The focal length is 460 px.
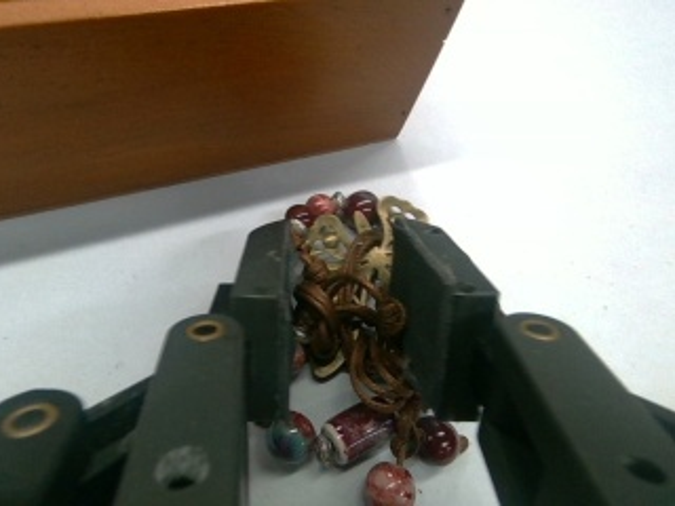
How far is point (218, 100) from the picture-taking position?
0.333ft

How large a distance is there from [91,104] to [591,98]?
0.557 feet

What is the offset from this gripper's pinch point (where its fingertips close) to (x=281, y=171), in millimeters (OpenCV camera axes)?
(-16, -25, 18)

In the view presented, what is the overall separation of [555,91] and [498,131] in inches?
1.44

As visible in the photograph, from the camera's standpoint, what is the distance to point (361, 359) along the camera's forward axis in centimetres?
8.8

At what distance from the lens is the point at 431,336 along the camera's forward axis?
75 millimetres

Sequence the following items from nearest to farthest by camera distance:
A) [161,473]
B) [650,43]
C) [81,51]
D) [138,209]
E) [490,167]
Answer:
[161,473] < [81,51] < [138,209] < [490,167] < [650,43]

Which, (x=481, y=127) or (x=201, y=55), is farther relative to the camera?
(x=481, y=127)

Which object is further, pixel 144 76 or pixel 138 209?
pixel 138 209

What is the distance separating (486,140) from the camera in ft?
0.50

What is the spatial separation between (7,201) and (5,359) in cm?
3.7

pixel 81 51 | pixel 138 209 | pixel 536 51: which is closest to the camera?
pixel 81 51

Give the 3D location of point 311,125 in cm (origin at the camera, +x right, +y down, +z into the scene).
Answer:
(-0.7, -3.4, 12.3)

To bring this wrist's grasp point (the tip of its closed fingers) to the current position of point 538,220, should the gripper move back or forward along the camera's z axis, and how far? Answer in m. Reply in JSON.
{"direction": "forward", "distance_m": 0.028}

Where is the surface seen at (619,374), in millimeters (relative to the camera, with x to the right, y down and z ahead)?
(69, 30, 119)

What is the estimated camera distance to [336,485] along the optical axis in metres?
0.09

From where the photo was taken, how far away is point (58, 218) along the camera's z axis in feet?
0.36

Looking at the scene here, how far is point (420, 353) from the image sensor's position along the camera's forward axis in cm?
7.9

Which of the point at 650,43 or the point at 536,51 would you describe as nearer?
the point at 536,51

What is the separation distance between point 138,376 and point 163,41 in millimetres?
68

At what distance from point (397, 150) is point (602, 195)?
6.6 cm

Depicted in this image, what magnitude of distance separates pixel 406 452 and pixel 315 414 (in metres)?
0.02

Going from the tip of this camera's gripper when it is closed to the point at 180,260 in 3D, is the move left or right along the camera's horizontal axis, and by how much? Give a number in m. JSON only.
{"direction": "left", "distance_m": 0.038}

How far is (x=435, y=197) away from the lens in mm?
137

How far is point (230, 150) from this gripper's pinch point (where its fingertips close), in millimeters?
40

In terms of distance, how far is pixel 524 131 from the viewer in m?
0.16

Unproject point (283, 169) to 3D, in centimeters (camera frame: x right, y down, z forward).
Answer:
(-1.6, -2.4, 13.1)
